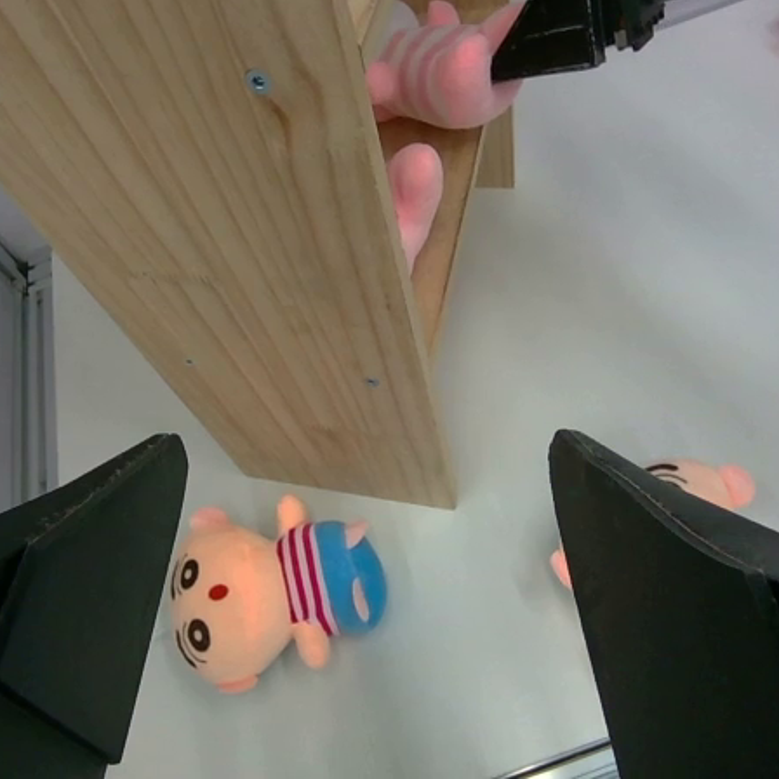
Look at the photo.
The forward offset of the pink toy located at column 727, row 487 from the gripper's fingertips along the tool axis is 6.2 inches.
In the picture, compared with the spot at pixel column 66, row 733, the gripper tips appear higher.
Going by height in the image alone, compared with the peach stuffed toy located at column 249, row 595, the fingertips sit higher.
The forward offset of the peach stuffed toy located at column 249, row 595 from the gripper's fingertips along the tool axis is 4.1 inches.
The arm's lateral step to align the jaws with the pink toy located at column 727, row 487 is 10.1 inches to the right.
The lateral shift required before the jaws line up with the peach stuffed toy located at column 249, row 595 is 3.2 inches to the left.
